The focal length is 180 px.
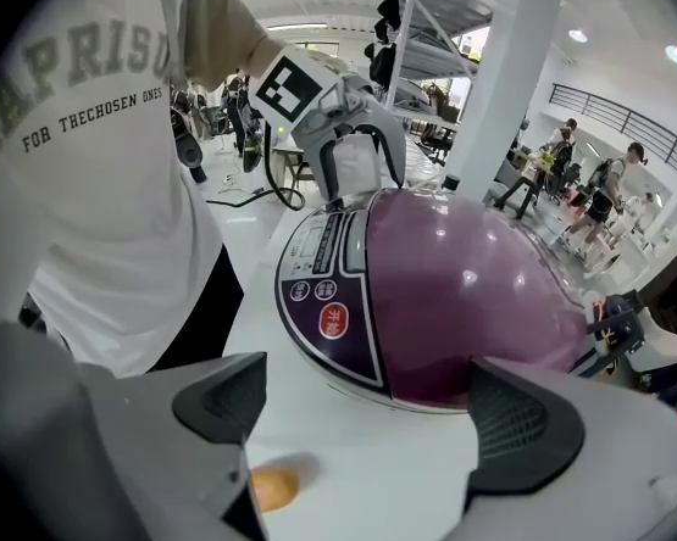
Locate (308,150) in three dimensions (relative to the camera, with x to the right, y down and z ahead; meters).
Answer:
(-0.043, -0.157, 0.216)

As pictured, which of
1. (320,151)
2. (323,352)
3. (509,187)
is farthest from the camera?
(509,187)

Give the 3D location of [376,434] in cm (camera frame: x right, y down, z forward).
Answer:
(4.9, 24.8, 21.9)

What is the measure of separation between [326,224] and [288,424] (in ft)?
0.954

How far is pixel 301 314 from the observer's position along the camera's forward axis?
0.407 ft

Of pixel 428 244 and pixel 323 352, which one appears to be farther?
pixel 428 244

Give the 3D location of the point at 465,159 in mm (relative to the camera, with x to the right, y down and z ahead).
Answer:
(679, -622, 766)

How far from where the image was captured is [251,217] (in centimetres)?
174.9

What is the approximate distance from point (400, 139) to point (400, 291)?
0.179m

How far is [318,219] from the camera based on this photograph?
0.629 ft

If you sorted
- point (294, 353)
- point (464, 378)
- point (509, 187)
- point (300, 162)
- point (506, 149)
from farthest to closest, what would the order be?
point (300, 162), point (509, 187), point (506, 149), point (294, 353), point (464, 378)

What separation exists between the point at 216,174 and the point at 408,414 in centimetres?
334.2

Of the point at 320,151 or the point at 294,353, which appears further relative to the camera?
the point at 294,353

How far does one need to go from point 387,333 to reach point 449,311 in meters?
0.042

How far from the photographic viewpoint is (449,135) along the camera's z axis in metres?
1.790

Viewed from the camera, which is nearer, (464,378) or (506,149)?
(464,378)

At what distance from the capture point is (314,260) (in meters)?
0.151

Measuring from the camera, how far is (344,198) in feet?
0.716

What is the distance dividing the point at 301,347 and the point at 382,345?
5.1cm

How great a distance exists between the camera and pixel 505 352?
71 millimetres

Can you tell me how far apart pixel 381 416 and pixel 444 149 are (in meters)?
2.848

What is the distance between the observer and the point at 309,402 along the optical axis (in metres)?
0.252

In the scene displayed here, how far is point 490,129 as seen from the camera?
59.8cm
